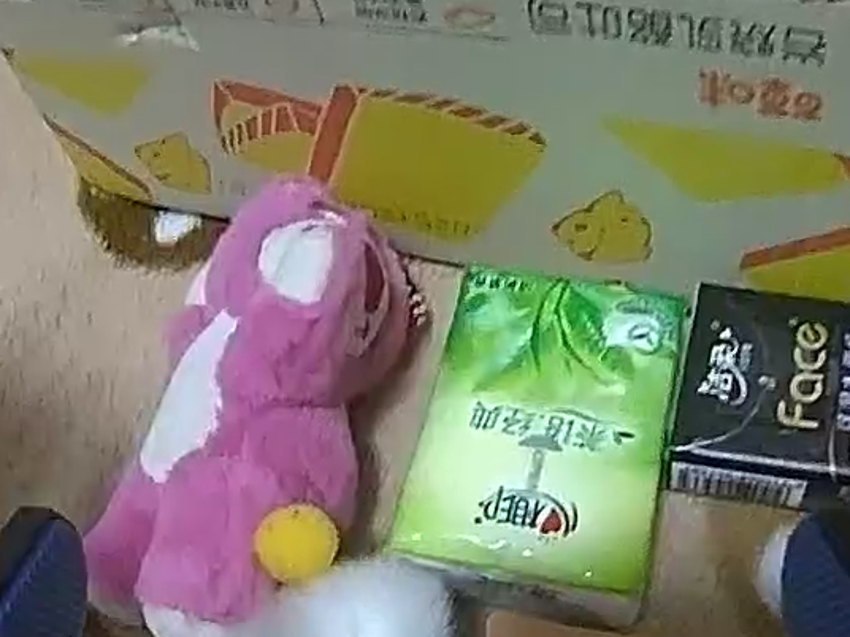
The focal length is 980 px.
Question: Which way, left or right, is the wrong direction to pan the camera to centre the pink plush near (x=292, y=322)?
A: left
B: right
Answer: B

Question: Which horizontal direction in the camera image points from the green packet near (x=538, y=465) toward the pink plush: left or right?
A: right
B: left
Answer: B

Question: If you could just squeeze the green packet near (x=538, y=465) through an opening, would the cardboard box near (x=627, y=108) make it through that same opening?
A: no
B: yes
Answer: A

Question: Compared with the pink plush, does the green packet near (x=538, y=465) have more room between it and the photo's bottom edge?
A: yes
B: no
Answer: B

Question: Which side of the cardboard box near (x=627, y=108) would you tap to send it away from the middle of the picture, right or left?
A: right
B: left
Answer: B

